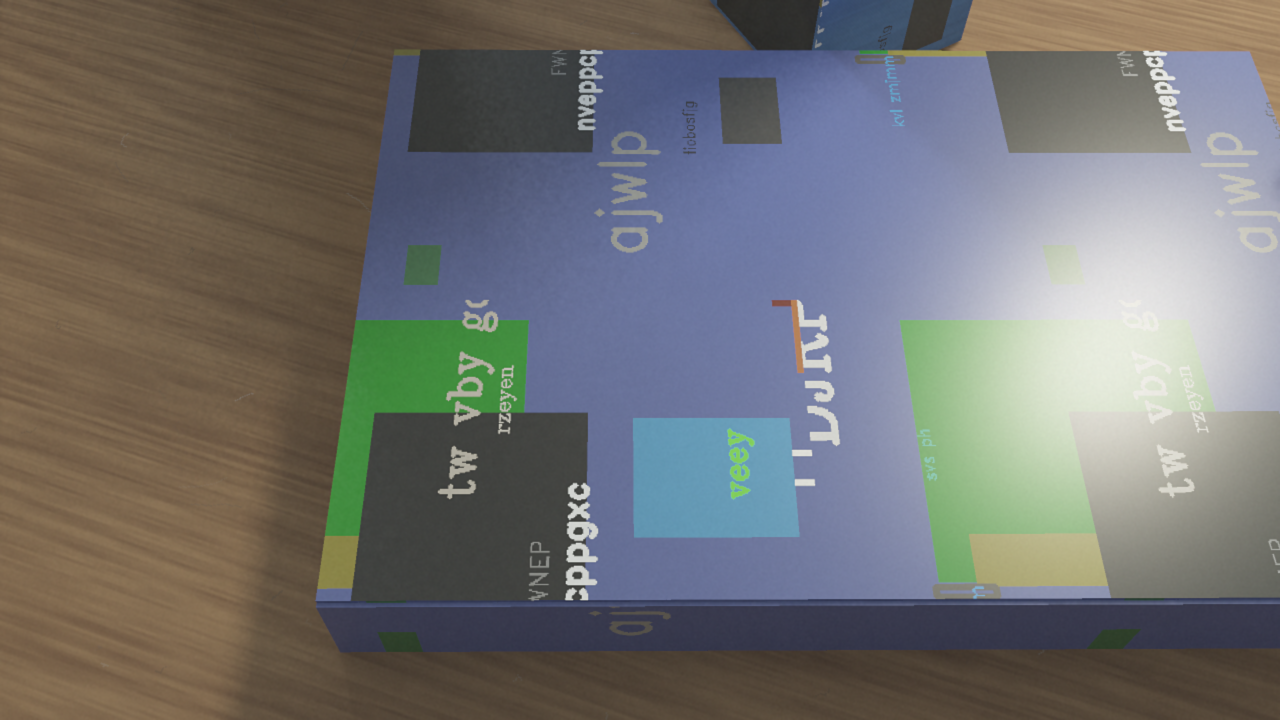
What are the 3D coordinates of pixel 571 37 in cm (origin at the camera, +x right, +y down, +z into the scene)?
(-2.1, -10.1, 38.8)

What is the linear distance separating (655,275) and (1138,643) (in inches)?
5.47

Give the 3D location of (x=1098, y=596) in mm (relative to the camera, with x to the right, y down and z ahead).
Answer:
(95, 49, 259)

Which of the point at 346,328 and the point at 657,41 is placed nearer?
the point at 346,328

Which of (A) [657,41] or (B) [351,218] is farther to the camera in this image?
(A) [657,41]

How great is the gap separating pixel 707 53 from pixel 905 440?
0.130 metres

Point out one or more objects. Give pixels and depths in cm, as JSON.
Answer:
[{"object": "book", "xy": [814, 355], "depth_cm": 29.1}]

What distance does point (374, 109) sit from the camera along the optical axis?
37.0cm

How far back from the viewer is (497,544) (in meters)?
0.264

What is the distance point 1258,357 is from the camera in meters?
0.292

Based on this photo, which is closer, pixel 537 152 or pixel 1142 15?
pixel 537 152

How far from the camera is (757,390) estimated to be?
285 mm

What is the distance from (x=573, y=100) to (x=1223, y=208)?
17.1cm

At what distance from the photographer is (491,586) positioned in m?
0.258

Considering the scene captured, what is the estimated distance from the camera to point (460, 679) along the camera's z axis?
27.5 cm

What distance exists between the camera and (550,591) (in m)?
0.258

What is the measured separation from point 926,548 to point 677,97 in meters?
0.142

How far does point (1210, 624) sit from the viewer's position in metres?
0.269
